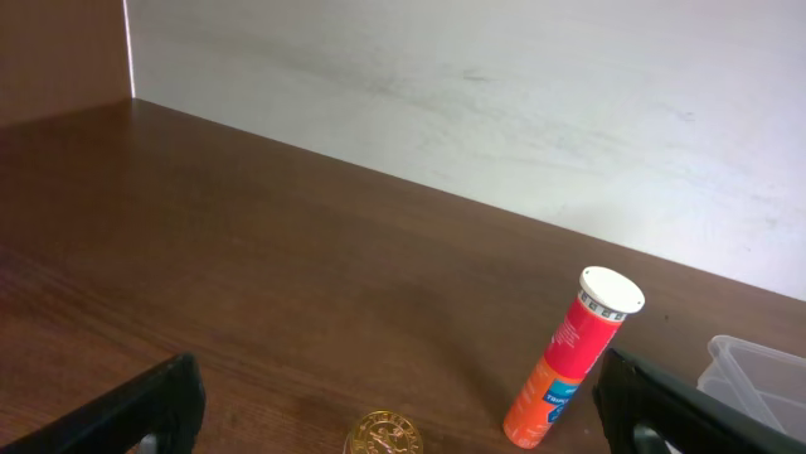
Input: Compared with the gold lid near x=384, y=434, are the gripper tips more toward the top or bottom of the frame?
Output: Top.
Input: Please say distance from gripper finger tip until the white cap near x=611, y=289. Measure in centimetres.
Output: 16.1 cm.
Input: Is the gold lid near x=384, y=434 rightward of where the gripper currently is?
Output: Nope.
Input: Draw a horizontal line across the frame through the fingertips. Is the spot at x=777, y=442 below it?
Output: Yep.
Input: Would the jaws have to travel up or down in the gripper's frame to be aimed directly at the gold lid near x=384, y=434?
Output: Down.
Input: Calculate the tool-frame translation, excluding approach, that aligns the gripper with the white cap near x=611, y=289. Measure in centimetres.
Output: 10.9 cm right and 5.1 cm down.
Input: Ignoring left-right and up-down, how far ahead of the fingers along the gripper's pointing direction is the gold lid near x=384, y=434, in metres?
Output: 0.105 m.
